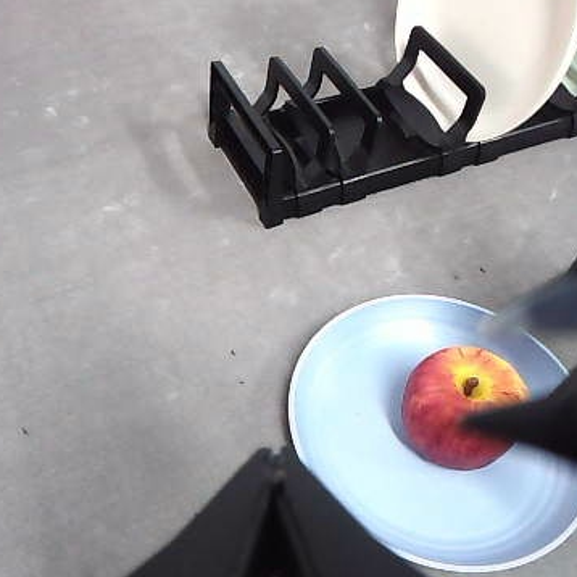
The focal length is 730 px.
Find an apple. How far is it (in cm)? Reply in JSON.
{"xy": [460, 379], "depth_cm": 44.6}
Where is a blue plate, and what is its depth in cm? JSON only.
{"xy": [495, 516], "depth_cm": 44.9}
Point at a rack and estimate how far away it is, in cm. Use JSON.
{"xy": [305, 157], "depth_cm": 61.0}
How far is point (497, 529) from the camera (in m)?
0.443
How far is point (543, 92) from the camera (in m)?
0.556
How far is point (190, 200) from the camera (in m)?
0.599
